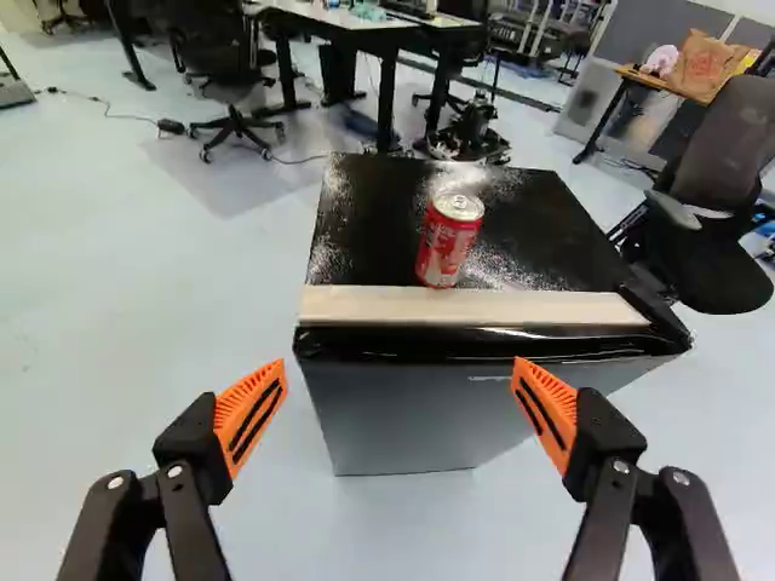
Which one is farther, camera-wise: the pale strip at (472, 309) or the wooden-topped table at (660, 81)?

The wooden-topped table.

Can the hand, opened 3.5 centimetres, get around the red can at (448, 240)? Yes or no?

No.

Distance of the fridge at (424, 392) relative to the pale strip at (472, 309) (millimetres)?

128 millimetres.

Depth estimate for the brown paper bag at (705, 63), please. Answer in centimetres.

178 centimetres.

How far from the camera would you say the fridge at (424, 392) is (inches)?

15 inches.

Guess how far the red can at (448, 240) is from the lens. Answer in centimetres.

29 centimetres.

